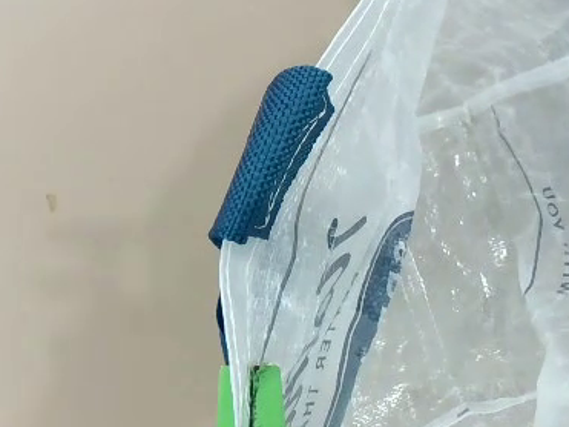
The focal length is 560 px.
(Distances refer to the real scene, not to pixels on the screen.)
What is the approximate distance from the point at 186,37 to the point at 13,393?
0.967ft

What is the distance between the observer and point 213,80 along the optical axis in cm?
39.6

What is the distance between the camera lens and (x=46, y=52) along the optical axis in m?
0.384

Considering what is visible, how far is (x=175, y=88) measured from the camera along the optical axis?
393mm

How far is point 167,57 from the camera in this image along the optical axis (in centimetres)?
39.4

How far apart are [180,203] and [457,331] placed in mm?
227

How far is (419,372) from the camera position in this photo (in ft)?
1.312

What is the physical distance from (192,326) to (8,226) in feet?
0.509

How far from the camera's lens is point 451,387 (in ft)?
1.312

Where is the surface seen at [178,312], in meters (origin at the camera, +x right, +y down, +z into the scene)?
(-0.075, 0.069, 0.382)

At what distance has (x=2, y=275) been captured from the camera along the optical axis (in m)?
0.369

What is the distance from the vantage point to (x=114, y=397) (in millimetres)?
372

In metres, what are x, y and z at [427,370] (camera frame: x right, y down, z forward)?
(0.109, 0.117, 0.400)

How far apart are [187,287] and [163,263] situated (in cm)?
2.5

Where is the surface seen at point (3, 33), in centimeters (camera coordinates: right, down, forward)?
(-21.6, -14.6, 38.2)

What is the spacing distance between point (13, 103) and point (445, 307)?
1.181 ft

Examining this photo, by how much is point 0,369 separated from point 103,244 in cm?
12.4

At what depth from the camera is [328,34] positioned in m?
0.410
